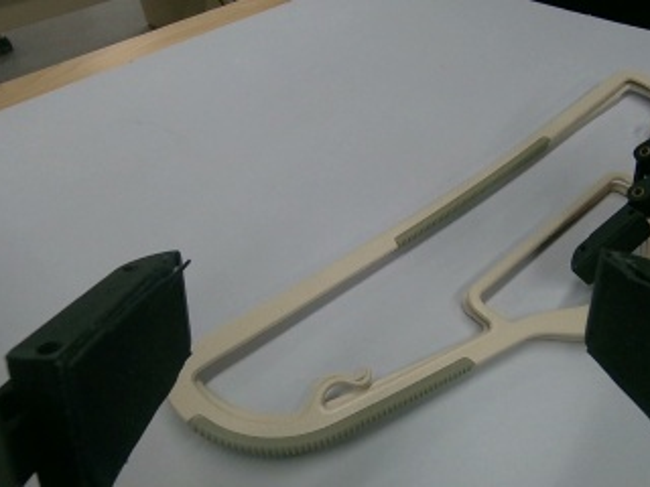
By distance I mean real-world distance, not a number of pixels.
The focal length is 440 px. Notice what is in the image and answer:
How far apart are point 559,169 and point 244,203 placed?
0.21 metres

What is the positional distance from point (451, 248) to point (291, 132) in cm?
15.1

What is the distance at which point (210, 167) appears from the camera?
0.991 ft

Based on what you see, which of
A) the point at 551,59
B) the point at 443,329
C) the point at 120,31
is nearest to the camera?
the point at 443,329

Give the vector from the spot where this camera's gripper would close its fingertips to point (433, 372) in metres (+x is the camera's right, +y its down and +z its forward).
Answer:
(0.034, 0.050, 0.080)

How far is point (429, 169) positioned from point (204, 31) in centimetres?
34.0

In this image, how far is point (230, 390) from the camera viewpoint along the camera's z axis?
0.20m

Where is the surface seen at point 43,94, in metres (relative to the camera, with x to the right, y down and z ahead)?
(-0.234, -0.124, 0.373)

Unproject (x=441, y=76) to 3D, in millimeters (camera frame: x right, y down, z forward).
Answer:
(102, -146, 380)

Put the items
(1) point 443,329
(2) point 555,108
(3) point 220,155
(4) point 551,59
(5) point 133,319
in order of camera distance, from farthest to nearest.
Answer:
(4) point 551,59, (2) point 555,108, (3) point 220,155, (1) point 443,329, (5) point 133,319

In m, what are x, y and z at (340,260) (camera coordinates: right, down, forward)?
(0.009, 0.009, 0.241)

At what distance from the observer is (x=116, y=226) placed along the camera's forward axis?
0.874ft

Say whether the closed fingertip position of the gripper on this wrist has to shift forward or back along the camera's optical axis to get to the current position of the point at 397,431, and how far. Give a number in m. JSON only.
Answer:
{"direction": "forward", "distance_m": 0.067}

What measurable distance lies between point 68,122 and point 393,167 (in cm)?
25.1

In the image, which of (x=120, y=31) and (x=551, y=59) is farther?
(x=120, y=31)

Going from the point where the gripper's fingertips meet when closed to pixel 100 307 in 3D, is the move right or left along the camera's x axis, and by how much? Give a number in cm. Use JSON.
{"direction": "left", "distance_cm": 4.9}

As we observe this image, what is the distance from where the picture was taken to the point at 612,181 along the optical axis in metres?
0.28

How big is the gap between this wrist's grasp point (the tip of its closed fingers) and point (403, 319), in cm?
11.0

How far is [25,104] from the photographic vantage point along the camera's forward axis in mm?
364

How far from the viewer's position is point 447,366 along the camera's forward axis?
195 millimetres

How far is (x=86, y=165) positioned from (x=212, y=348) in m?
0.18

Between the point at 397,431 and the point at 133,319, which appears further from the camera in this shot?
the point at 397,431

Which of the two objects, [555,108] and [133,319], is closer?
[133,319]

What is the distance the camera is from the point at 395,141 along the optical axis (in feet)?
1.04

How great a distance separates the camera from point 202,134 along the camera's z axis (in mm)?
328

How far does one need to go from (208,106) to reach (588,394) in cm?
32.0

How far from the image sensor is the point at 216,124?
1.107 feet
